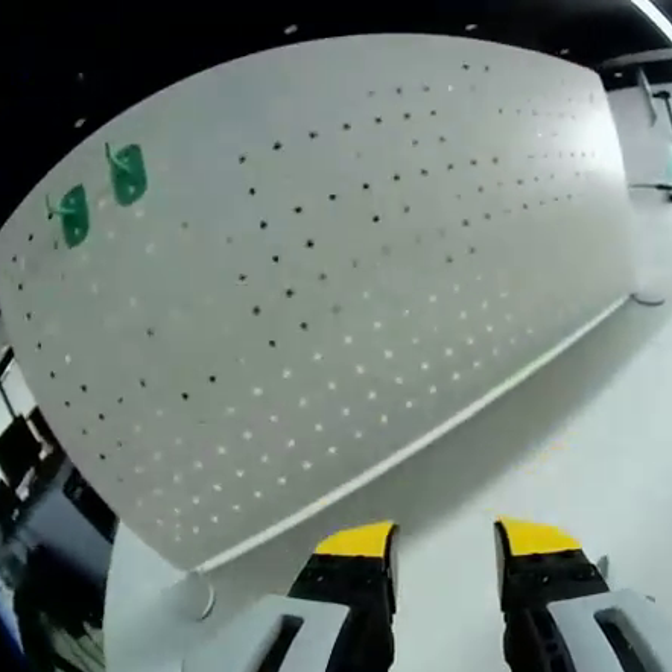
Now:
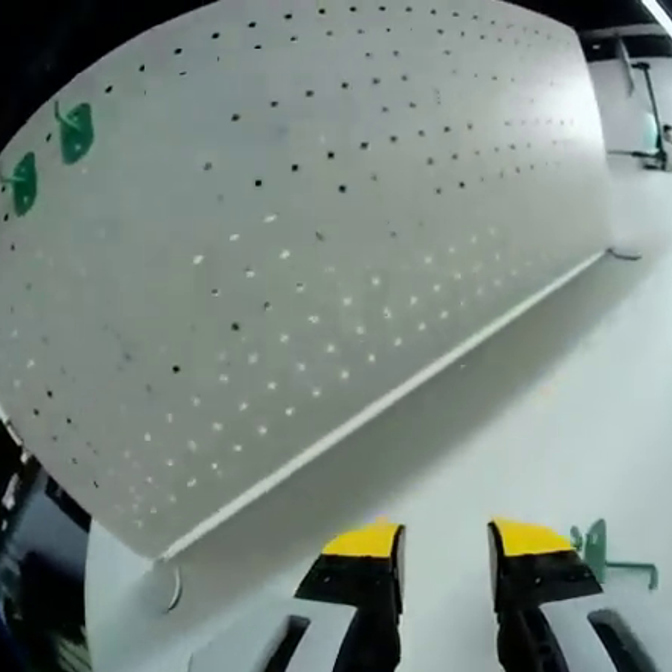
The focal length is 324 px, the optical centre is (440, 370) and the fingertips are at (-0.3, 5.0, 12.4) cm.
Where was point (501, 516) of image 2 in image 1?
[509, 516]
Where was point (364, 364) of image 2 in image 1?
[393, 385]
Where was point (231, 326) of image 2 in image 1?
[268, 342]
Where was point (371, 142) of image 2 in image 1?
[403, 174]
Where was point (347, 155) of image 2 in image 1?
[380, 187]
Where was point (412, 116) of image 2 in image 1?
[440, 149]
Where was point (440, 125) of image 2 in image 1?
[466, 157]
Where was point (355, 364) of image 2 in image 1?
[383, 385]
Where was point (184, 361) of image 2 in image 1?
[220, 372]
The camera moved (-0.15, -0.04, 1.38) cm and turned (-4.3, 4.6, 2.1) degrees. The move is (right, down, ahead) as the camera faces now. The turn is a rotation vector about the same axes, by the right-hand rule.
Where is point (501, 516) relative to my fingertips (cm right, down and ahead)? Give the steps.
In image 1: (509, 516)
Lens distortion: too large to triangulate
Estimated depth ≈ 17.3 cm
Right of the camera ≈ 3.6 cm
Down from the camera ≈ 8.5 cm
Offset = (right, down, depth) − fingertips = (3.6, 8.5, 17.3) − (-0.3, 5.0, 12.4) = (3.9, 3.5, 4.9) cm
Between the fingers? no
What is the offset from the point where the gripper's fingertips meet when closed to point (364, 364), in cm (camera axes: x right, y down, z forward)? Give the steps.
In image 1: (393, 385)
Lens distortion: small
Corrected for the turn = (393, 385) rotated by (4.3, -4.6, -2.1) degrees = (366, 363)
Parallax in x = 366 − 364 = 2 px, too small to triangulate
Estimated depth ≈ 24.9 cm
Right of the camera ≈ -6.0 cm
Down from the camera ≈ -0.5 cm
Offset = (right, down, depth) − fingertips = (-6.0, -0.5, 24.9) − (-0.3, 5.0, 12.4) = (-5.7, -5.5, 12.5) cm
Between the fingers? no
